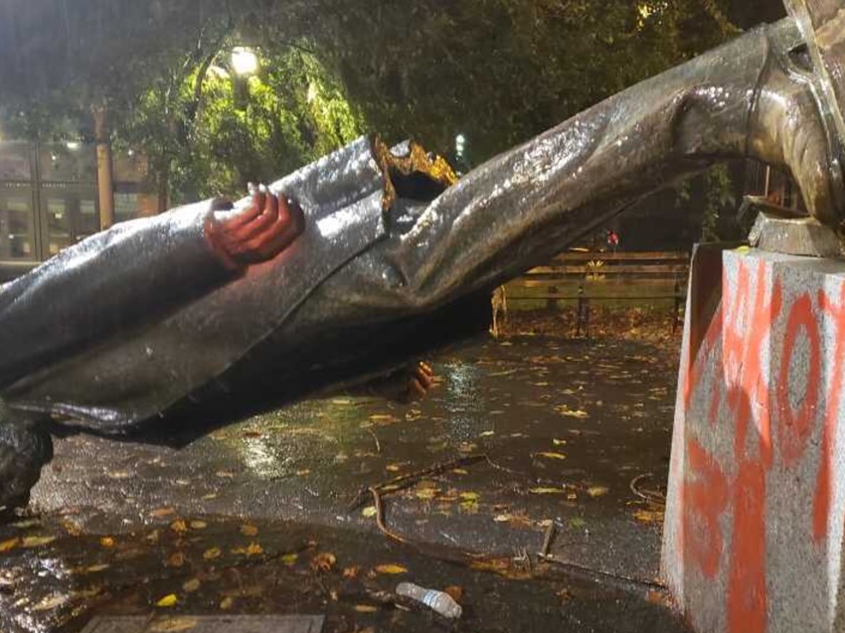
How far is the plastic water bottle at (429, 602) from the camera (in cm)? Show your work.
Edge pixels: (397, 584), (462, 613)
Actual size ≈ 34.1 cm
Size in pixels = sqrt((462 - 397)^2 + (613 - 584)^2) = 71 px
Focal length ≈ 790 px
Depth = focal length * actual size / size in pixels = 790 * 34.1 / 71 = 379.4 cm
